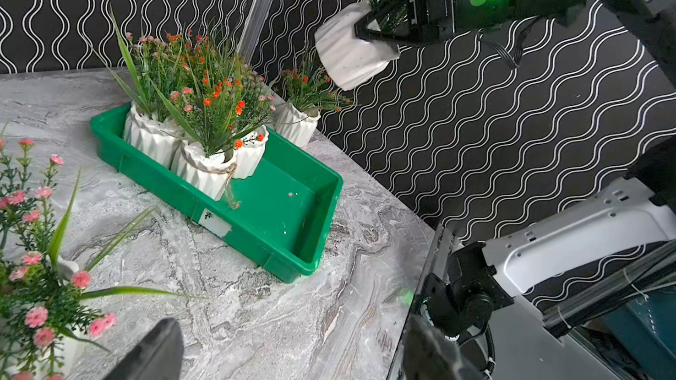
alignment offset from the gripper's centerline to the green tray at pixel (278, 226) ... left 2.8 cm / down 24.3 cm
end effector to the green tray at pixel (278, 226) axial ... 36.5 cm
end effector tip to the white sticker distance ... 37.3 cm
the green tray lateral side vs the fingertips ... left
